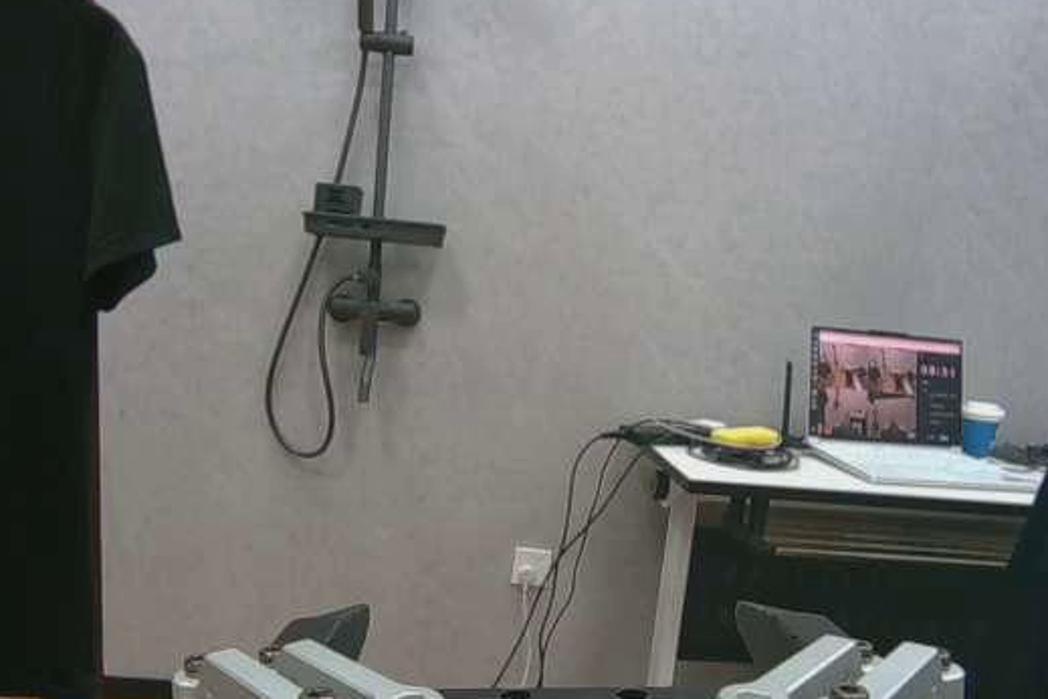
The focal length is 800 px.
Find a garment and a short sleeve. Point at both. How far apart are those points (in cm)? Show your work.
Garment: at (55, 203), depth ~ 65.0 cm
Short sleeve: at (132, 205), depth ~ 65.1 cm
Offset across the image ~ 6.3 cm
Depth offset = 65.1 - 65.0 = 0.1 cm
Straight-line distance = sqrt(offset across the image**2 + depth offset**2) = sqrt(6.3**2 + 0.1**2) = 6.3 cm
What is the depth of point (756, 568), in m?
1.64
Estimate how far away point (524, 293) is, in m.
1.70
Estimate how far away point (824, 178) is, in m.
1.70
